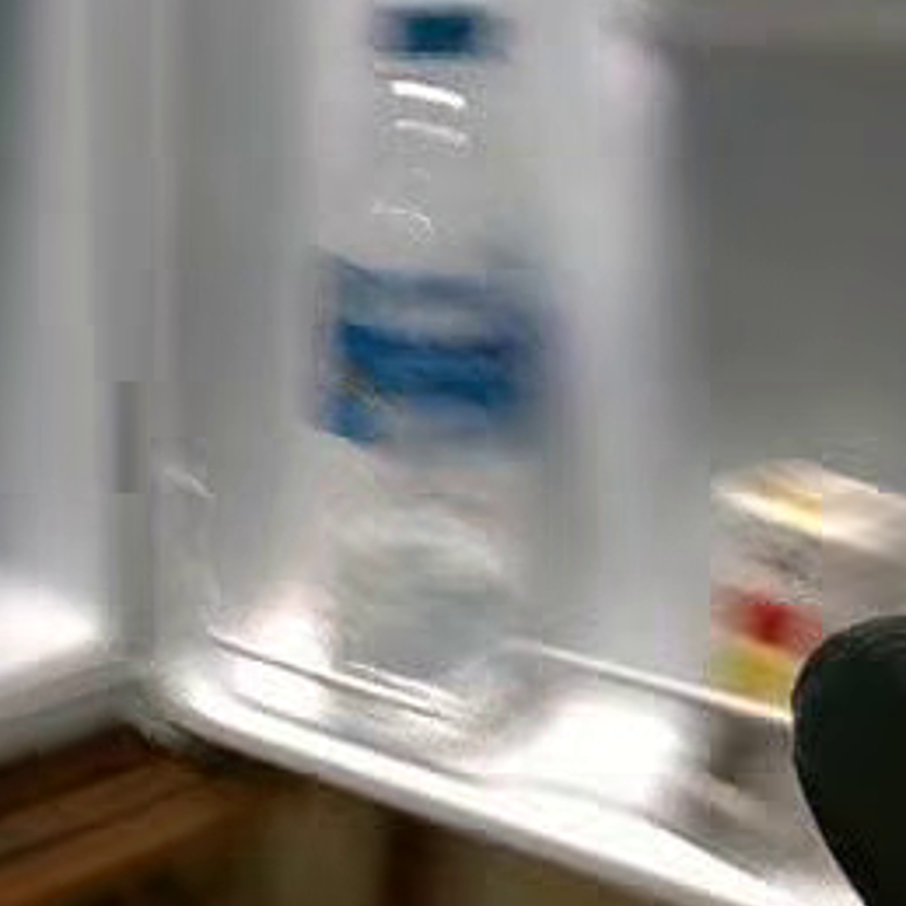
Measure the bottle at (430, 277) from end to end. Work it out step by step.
True span ≈ 20.2 cm
Edge pixels: (430, 8), (430, 708)
Apparent span = 708 − 8 = 700 px
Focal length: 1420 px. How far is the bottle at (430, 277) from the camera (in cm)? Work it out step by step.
Depth = focal length × true span ÷ apparent span = 1420 × 20.2 ÷ 700 = 41.0 cm
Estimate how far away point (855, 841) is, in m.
0.094
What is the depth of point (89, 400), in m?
0.578
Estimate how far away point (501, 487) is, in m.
0.406
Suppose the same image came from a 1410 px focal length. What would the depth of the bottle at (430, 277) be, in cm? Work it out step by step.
Depth = focal length × true span ÷ apparent span = 1410 × 20.2 ÷ 700 = 40.7 cm
